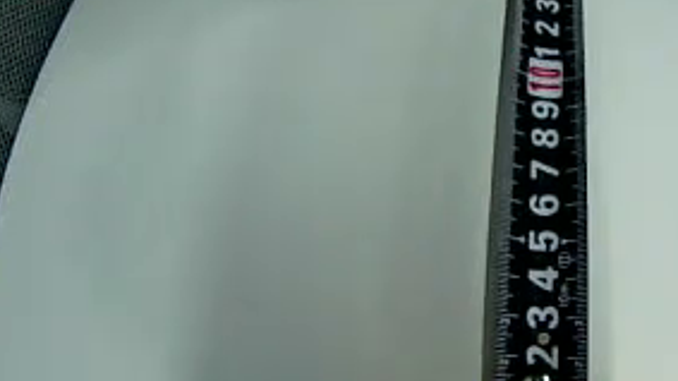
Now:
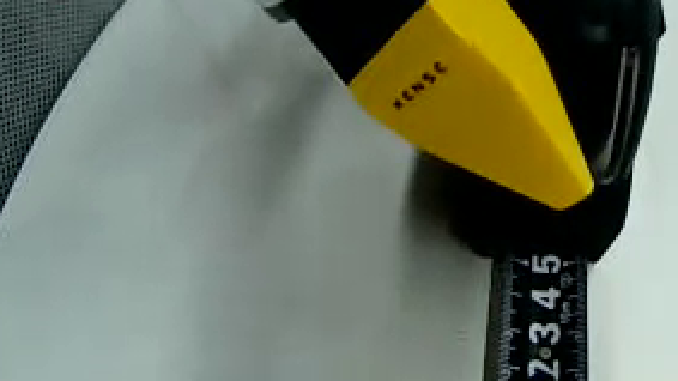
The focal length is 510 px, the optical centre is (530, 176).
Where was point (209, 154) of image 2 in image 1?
out of view
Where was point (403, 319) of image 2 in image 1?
out of view
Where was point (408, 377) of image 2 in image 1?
out of view
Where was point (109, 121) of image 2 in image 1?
out of view
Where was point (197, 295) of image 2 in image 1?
out of view
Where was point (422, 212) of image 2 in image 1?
out of view
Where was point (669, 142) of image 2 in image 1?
out of view
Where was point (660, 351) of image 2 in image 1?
out of view
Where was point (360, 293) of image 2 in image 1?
out of view
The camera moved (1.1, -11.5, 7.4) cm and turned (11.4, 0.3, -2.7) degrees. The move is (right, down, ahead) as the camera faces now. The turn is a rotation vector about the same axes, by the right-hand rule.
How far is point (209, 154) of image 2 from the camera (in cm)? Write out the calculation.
In image 1: out of view, so can't triangulate
Depth: about 16.8 cm
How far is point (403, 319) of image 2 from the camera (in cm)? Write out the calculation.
In image 1: out of view, so can't triangulate
Depth: about 14.1 cm
